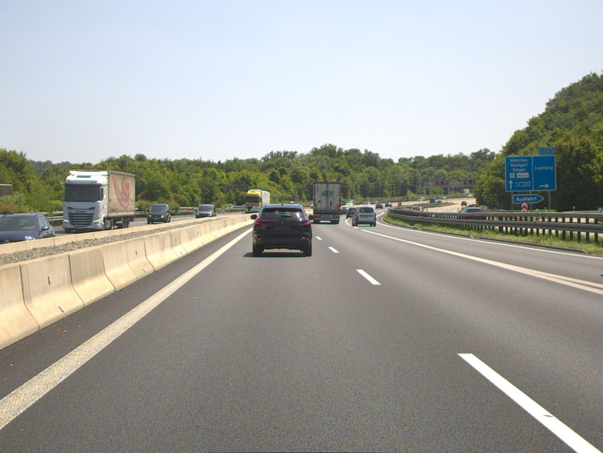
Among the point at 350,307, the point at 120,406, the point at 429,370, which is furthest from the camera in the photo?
the point at 350,307

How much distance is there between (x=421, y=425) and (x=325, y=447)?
3.35 feet

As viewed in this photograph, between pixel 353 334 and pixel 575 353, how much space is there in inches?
120

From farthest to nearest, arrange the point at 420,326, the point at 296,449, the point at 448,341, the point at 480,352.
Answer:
the point at 420,326 → the point at 448,341 → the point at 480,352 → the point at 296,449

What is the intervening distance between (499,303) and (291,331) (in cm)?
560

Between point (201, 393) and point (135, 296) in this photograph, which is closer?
point (201, 393)

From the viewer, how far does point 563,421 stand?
30.8 ft

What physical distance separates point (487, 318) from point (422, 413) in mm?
8460

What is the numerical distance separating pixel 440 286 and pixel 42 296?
10.7 metres

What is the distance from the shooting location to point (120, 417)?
30.5ft

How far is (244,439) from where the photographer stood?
28.0 ft

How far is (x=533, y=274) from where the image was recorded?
29.5 meters

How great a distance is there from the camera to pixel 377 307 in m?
19.6

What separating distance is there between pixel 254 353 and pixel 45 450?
5671 millimetres

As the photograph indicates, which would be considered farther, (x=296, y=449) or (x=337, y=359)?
(x=337, y=359)

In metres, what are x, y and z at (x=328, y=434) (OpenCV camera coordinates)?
(0.19, 1.42, 8.89)

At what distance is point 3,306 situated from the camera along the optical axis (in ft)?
45.9

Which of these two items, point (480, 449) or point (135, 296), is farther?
point (135, 296)

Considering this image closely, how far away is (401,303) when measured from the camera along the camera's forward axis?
67.0 feet

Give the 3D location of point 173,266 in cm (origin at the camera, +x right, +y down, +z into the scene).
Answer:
(-312, 97, 3137)

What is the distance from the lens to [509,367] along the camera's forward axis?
12653 millimetres

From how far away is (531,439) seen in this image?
8.49 metres

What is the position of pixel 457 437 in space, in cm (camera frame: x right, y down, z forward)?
(104, 140, 864)
